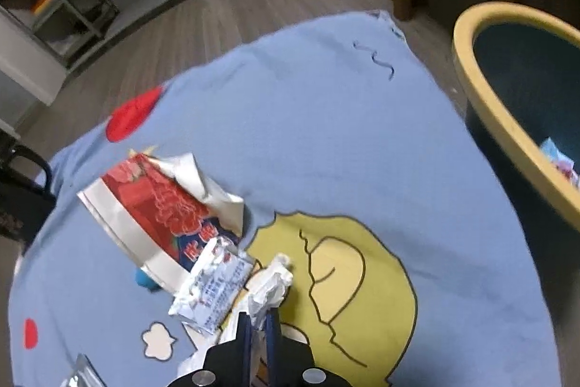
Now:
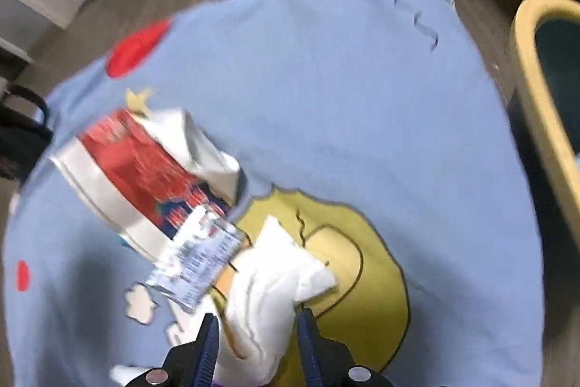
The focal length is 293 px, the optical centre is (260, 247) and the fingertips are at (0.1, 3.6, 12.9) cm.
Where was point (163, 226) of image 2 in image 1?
[180, 259]
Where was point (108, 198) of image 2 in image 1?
[130, 232]
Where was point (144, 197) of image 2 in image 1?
[162, 232]
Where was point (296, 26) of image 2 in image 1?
[274, 78]
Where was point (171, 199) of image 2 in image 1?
[186, 233]
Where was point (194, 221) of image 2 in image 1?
[209, 251]
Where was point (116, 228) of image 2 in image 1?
[137, 261]
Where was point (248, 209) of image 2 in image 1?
[255, 238]
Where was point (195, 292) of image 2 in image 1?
[215, 317]
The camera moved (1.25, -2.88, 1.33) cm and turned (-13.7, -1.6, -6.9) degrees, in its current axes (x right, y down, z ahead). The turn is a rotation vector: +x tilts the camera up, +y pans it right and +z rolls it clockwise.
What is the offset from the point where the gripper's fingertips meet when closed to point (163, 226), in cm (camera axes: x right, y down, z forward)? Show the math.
Match in image 1: (180, 259)
Lens distortion: small
Corrected for the turn = (180, 259) rotated by (13.7, 1.6, 6.9) degrees = (190, 179)
Disparity in y = 179 - 226 = -47 px
Pixels from centre = 179 - 247 = -68 px
Depth = (focal length * move down - pixels from centre * move ahead) / disparity = (293 * (-2.88) - (-68) * 1.33) / (-47) = (-843.84 - (-90.44)) / (-47) = -753.4 / (-47) = 16.0 cm
Right of the camera ~ -5.5 cm
Down from the camera ~ -1.2 cm
From the fingertips = (right, down, depth) - fingertips = (-5.5, -1.2, 16.0) - (0.1, 3.6, 12.9) = (-5.6, -4.8, 3.1) cm
Between the fingers? no
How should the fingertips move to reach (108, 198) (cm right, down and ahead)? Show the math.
Match in image 1: (130, 232)
Lens distortion: large, but it has little effect on this depth
Corrected for the turn = (130, 232) rotated by (13.7, 1.6, 6.9) degrees = (141, 144)
Disparity in y = 144 - 198 = -54 px
Pixels from centre = 144 - 247 = -103 px
Depth = (focal length * move down - pixels from centre * move ahead) / disparity = (293 * (-2.88) - (-103) * 1.33) / (-54) = (-843.84 - (-136.99)) / (-54) = -706.85 / (-54) = 13.1 cm
Right of the camera ~ -7.6 cm
Down from the camera ~ -2.5 cm
From the fingertips = (right, down, depth) - fingertips = (-7.6, -2.5, 13.1) - (0.1, 3.6, 12.9) = (-7.7, -6.1, 0.2) cm
Between the fingers? no
